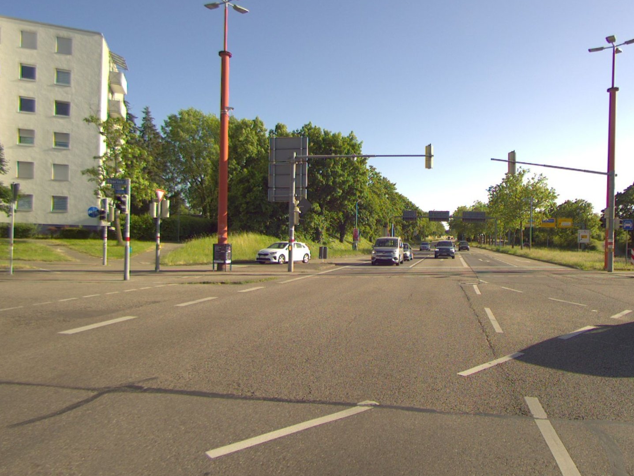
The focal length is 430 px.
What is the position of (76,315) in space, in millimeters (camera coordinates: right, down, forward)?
(-4266, 1321, 8202)

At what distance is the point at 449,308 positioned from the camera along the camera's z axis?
8999 mm

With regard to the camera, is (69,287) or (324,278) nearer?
(69,287)

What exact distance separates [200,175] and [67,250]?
51.8 m

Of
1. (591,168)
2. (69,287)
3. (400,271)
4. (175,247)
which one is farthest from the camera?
(175,247)

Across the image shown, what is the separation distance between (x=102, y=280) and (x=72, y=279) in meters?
0.95

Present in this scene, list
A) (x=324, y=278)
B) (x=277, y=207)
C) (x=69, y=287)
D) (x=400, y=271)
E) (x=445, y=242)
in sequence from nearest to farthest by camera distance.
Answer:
(x=69, y=287), (x=324, y=278), (x=400, y=271), (x=445, y=242), (x=277, y=207)

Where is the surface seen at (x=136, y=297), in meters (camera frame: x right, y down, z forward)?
(-4.13, 1.32, 10.45)

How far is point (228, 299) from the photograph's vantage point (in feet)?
33.3

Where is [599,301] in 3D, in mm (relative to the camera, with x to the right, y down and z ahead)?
(6741, 1462, 9825)

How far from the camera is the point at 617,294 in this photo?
11.1 metres

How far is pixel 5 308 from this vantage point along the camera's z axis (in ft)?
28.9

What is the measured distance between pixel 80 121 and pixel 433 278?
38.7 meters

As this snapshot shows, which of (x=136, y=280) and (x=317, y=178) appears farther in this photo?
(x=317, y=178)

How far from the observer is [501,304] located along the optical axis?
9518 millimetres

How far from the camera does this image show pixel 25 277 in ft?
48.5

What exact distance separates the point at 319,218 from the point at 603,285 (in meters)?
36.5

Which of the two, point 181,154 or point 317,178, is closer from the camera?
point 317,178

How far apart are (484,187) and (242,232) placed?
3619 cm

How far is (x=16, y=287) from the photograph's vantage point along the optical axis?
11.9 metres

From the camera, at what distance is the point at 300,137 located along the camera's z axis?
2191 centimetres

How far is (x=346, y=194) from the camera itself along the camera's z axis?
48.2m

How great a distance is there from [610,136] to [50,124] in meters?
44.5
